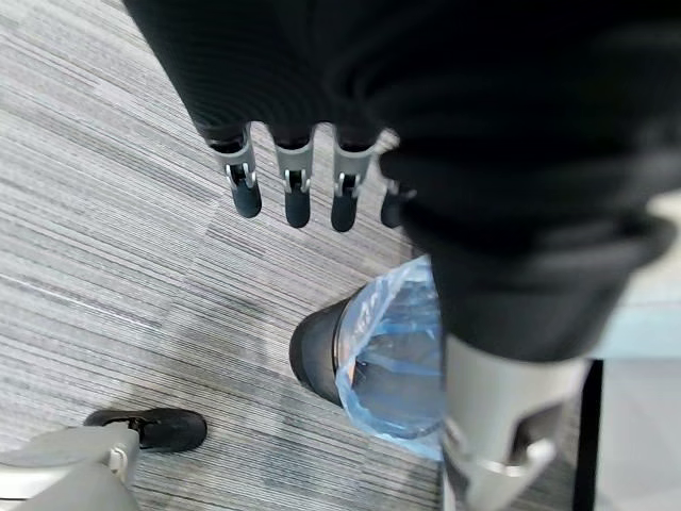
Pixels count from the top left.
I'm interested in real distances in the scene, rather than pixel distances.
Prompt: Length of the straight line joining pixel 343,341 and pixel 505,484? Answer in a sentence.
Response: Taking depth into account, pixel 343,341 and pixel 505,484 are 358 mm apart.

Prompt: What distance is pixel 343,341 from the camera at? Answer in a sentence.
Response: Looking through the camera, pixel 343,341 is about 431 mm away.

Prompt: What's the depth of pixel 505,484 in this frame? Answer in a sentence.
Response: The estimated depth of pixel 505,484 from the camera is 78 mm.

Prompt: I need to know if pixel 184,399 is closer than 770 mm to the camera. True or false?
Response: true

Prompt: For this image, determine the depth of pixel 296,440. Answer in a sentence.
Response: In camera coordinates, pixel 296,440 has a depth of 596 mm.

